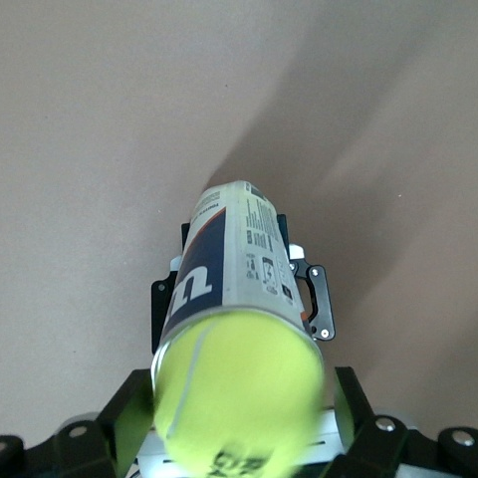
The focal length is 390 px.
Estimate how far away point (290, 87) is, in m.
0.312
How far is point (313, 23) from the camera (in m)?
0.293
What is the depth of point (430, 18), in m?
0.298
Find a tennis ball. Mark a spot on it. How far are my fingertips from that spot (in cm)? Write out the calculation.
Where the fingertips would meet: pixel (243, 380), depth: about 16.4 cm
Tennis ball: pixel (241, 378), depth: about 12.7 cm
Forward = object depth - fingertip depth = 12.7 - 16.4 = -3.7 cm
Right of the fingertips: about 0.2 cm
Down from the fingertips: about -1.4 cm
Distance = sqrt(forward^2 + right^2 + down^2) = sqrt((-3.7)^2 + 0.2^2 + (-1.4)^2) = 4.0 cm
